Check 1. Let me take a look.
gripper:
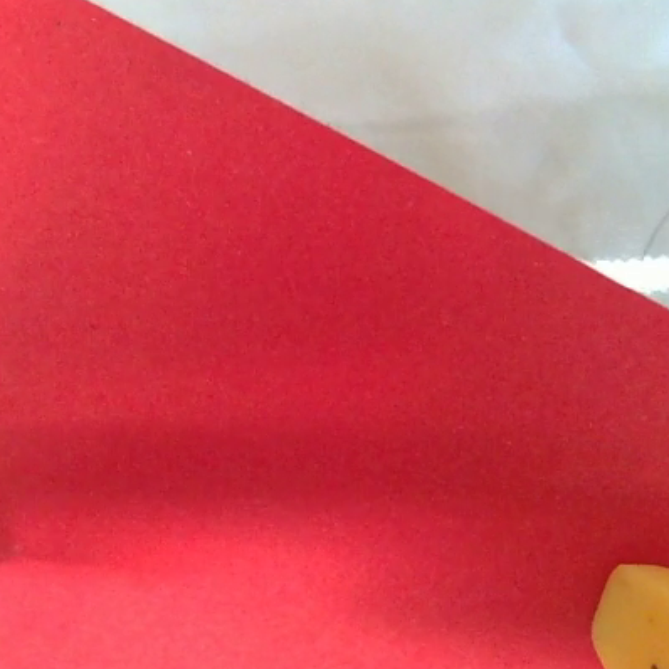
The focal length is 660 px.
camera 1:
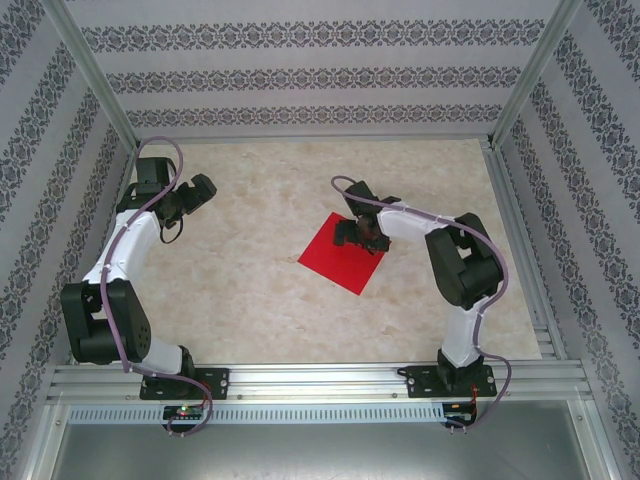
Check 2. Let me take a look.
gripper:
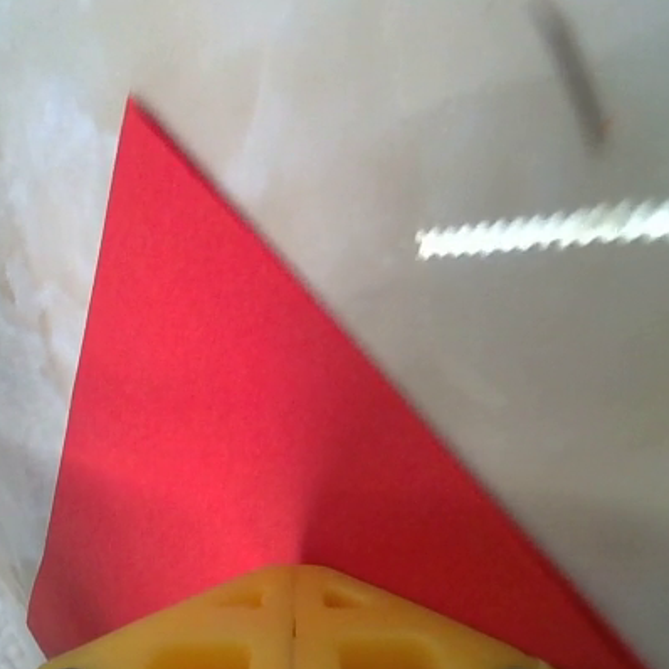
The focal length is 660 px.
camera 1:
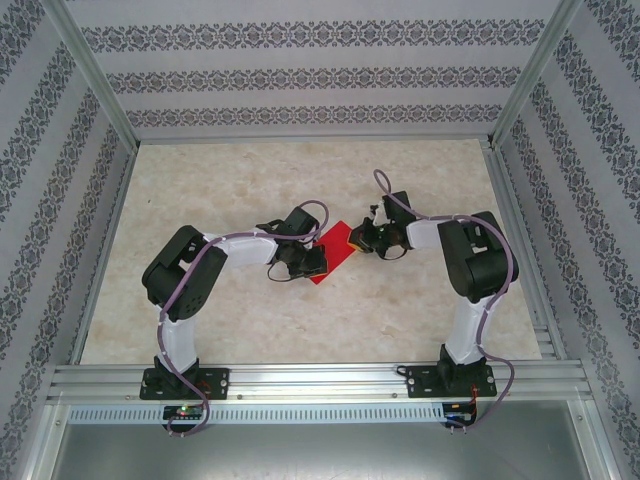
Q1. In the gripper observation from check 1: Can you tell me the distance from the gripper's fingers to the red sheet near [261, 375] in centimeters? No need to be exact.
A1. 3 cm

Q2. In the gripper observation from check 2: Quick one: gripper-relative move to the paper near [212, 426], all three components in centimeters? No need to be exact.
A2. 1 cm left, 2 cm up, 1 cm forward

